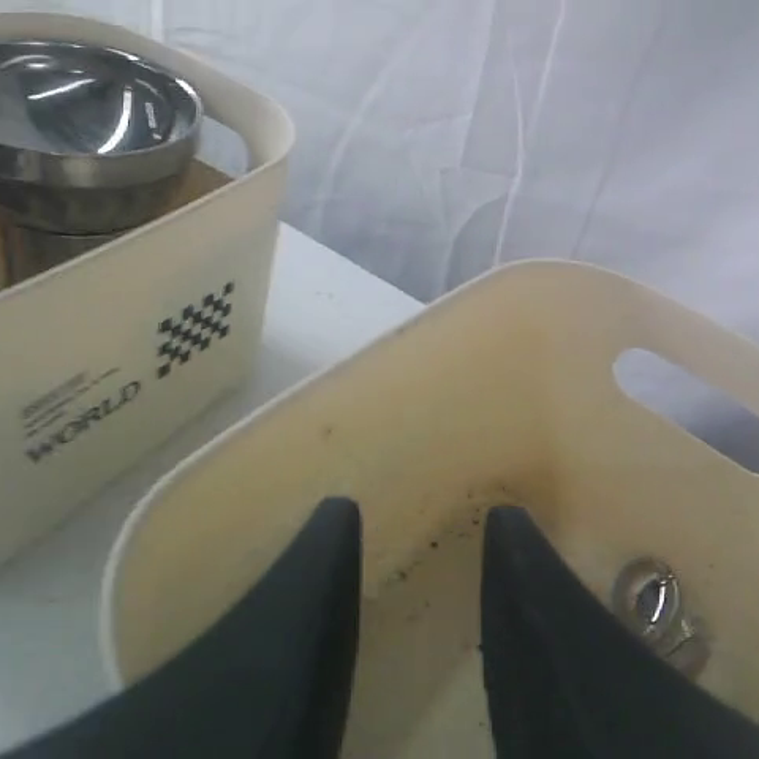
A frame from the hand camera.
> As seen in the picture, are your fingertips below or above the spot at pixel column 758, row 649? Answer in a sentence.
The fingertips appear above the spot at pixel column 758, row 649 in the picture.
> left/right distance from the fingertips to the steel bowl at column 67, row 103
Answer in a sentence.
The left/right gap between the gripper fingers and the steel bowl at column 67, row 103 measures 6.6 in left.
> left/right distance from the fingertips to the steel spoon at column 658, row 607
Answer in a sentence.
The left/right gap between the gripper fingers and the steel spoon at column 658, row 607 measures 4.4 in right.
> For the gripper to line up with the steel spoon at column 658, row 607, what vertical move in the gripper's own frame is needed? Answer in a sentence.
In the wrist camera image, the vertical offset of the steel spoon at column 658, row 607 from the gripper's pointing line is 6.7 in down.
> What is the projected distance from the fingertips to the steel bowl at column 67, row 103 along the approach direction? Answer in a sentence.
Counting only the direction the gripper points, the steel bowl at column 67, row 103 is ahead of the jaw tips by 11.5 in.
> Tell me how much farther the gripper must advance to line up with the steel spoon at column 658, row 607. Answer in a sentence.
The fingertips would come level with the steel spoon at column 658, row 607 after a forward move of 7.7 in.
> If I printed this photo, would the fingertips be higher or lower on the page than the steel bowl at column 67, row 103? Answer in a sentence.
The fingertips are lower in the photo.
